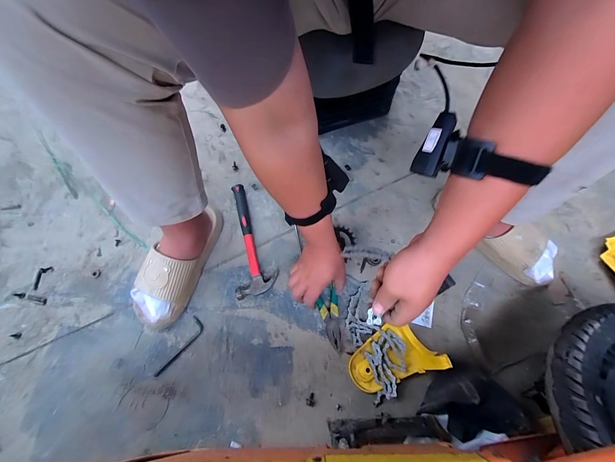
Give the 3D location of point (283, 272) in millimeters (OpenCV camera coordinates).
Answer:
(-55, 93, 603)

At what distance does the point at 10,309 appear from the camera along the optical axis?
572mm

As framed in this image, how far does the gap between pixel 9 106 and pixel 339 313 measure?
111.1cm

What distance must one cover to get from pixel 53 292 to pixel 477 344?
0.91 m

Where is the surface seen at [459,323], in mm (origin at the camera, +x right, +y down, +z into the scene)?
(316, 193, 552)

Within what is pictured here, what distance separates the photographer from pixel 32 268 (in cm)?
60.5

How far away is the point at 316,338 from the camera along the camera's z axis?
1.790 ft

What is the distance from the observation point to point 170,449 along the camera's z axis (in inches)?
18.95

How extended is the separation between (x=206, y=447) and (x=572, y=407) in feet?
1.92

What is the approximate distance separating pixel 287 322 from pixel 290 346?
0.05 m

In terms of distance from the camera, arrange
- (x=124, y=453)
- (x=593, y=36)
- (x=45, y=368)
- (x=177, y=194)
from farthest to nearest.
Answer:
(x=45, y=368) > (x=124, y=453) > (x=177, y=194) > (x=593, y=36)

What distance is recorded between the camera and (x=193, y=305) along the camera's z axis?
22.59 inches

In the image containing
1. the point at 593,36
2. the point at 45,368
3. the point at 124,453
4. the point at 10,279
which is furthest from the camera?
the point at 10,279

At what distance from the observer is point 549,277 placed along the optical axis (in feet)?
1.78

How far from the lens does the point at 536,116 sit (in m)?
0.21

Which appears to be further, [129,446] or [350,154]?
[350,154]

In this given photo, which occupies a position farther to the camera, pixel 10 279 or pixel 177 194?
pixel 10 279

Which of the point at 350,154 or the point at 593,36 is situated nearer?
the point at 593,36

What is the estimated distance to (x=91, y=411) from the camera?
50.7 centimetres

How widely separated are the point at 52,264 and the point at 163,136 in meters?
0.54

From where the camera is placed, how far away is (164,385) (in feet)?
1.70

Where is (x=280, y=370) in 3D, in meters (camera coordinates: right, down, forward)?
(-0.053, 0.277, 0.525)

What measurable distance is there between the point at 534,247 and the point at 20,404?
107.8 cm
